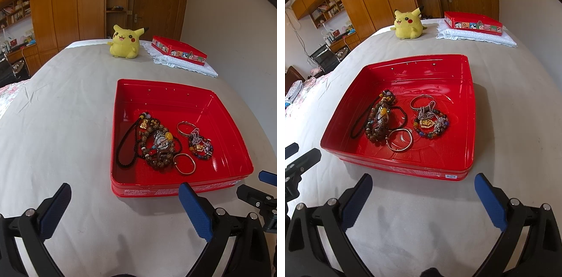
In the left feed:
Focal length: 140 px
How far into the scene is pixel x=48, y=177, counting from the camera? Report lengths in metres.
It's 0.191 metres away.
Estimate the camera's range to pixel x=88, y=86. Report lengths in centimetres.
Roughly 35.9 centimetres from the viewpoint.
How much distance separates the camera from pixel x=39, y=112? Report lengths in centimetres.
Looks like 27.8 centimetres.
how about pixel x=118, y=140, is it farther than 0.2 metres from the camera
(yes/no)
Yes
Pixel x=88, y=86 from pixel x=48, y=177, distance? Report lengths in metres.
Estimated: 0.280 metres.
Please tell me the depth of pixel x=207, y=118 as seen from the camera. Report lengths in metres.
Roughly 0.333 metres from the viewpoint.
